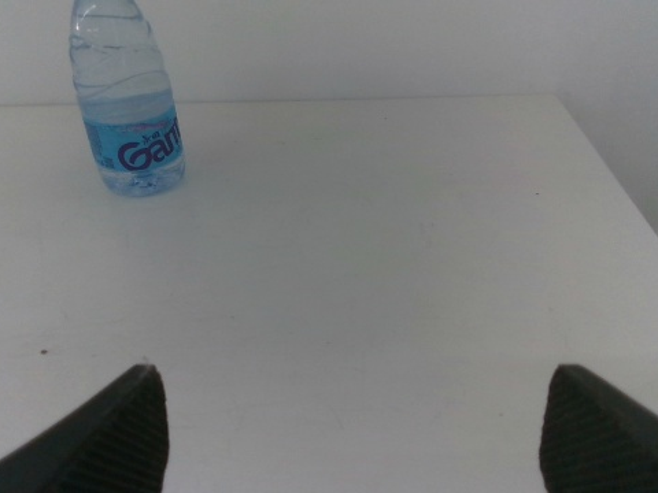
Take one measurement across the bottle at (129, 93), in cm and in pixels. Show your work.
Actual size ≈ 6.4 cm
Endpoints: (80, 105), (169, 84)
Size in pixels = sqrt((169 - 80)^2 + (105 - 84)^2) = 91 px
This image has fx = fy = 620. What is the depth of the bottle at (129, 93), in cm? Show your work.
Distance from the camera = focal length * actual size / size in pixels = 620 * 6.4 / 91 = 43.6 cm
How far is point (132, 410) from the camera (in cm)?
10.0
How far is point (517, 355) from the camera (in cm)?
32.8
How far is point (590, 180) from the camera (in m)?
0.477
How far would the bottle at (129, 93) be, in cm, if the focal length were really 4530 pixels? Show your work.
Distance from the camera = focal length * actual size / size in pixels = 4530 * 6.4 / 91 = 318.6 cm
